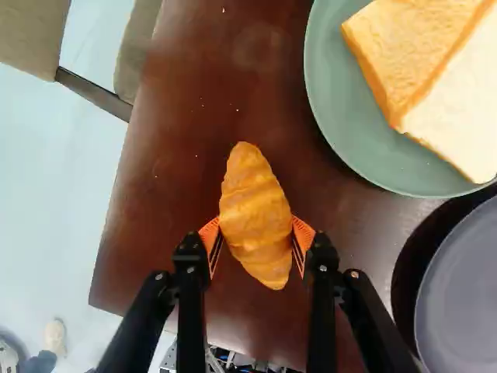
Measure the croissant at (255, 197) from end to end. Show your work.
Real size ≈ 11.9 cm
Edge pixels: (255, 146), (255, 277)
Size in pixels = 277 - 146 = 131 px
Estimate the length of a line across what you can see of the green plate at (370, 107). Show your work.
Real size ≈ 20.2 cm
Edge pixels: (310, 14), (429, 196)
Size in pixels = √((429 - 310)² + (196 - 14)²) = 217 px
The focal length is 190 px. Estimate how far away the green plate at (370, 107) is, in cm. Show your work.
Distance from the camera = focal length × real size / size in pixels = 190 × 20.2 / 217 = 17.7 cm
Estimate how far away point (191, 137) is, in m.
0.19
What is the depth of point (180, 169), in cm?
19.3
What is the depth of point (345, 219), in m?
0.20
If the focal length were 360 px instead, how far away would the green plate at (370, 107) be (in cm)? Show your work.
Distance from the camera = focal length × real size / size in pixels = 360 × 20.2 / 217 = 33.5 cm
